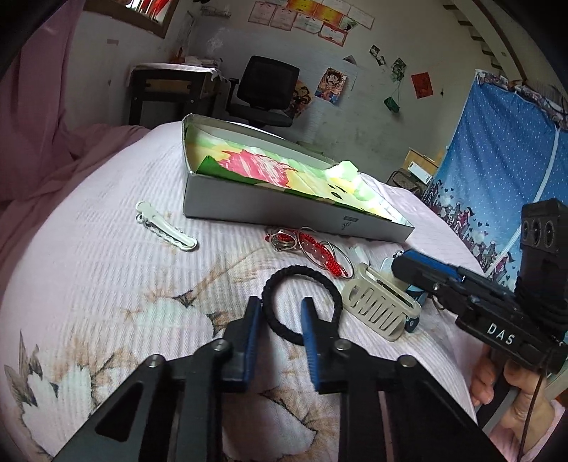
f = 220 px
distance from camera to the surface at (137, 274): 104 mm
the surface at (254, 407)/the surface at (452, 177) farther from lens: the surface at (452, 177)
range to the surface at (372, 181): 663 mm
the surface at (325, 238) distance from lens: 221 mm
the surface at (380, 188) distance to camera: 649 mm
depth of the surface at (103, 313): 80 mm
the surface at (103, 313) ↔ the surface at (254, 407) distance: 86 mm
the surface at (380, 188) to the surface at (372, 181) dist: 36 mm
